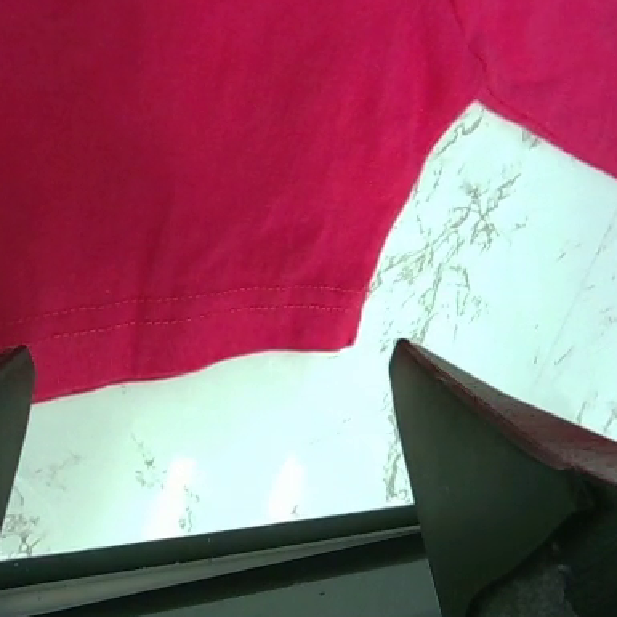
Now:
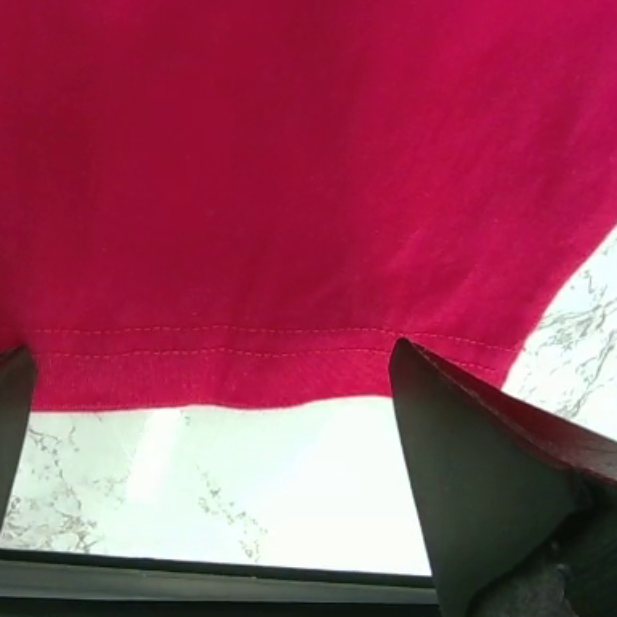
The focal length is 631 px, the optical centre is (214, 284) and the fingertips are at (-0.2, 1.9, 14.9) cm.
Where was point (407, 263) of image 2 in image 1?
[275, 226]
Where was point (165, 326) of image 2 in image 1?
[81, 306]
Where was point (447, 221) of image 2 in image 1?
[301, 187]
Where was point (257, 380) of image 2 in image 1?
[167, 348]
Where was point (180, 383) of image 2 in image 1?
[99, 361]
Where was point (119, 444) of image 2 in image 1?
[58, 425]
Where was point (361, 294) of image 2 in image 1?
[243, 256]
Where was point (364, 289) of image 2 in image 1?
[245, 252]
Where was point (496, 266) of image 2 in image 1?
[340, 222]
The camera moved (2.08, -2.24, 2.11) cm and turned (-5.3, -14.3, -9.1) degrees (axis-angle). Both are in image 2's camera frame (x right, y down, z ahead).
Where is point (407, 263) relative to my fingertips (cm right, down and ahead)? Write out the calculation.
Match in image 1: (275, 226)
Lens distortion: small
Corrected for the turn = (275, 226) rotated by (5.3, 14.3, 9.1) degrees = (457, 185)
Shift in y = 185 - 263 = -78 px
Pixels from centre = 185 - 284 = -99 px
Depth = (focal length * move down - pixels from centre * move ahead) / shift = (631 * (-2.24) - (-99) * 2.11) / (-78) = (-1413.44 - (-208.89)) / (-78) = -1204.55 / (-78) = 15.4 cm
Right of the camera = (x - centre x) * depth / focal length = (407 - 214) * 15.4 / 631 = 4.7 cm
Down from the camera = (y - centre y) * depth / focal length = (263 - 284) * 15.4 / 631 = -0.5 cm
From the fingertips = (right, down, depth) - fingertips = (4.7, -0.5, 15.4) - (-0.2, 1.9, 14.9) = (4.9, -2.4, 0.5) cm
Is that point where the fingertips would close? no
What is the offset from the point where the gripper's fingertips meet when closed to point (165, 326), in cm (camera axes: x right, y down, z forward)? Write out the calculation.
Match in image 1: (81, 306)
Lens distortion: small
Corrected for the turn = (81, 306) rotated by (5.3, 14.3, 9.1) degrees = (243, 239)
Shift in y = 239 - 326 = -87 px
Pixels from centre = 239 - 284 = -45 px
Depth = (focal length * move down - pixels from centre * move ahead) / shift = (631 * (-2.24) - (-45) * 2.11) / (-87) = (-1413.44 - (-94.95)) / (-87) = -1318.49 / (-87) = 15.2 cm
Right of the camera = (x - centre x) * depth / focal length = (165 - 214) * 15.2 / 631 = -1.2 cm
Down from the camera = (y - centre y) * depth / focal length = (326 - 284) * 15.2 / 631 = 1.0 cm
From the fingertips = (right, down, depth) - fingertips = (-1.2, 1.0, 15.2) - (-0.2, 1.9, 14.9) = (-1.0, -0.9, 0.3) cm
Is that point where the fingertips would close? maybe
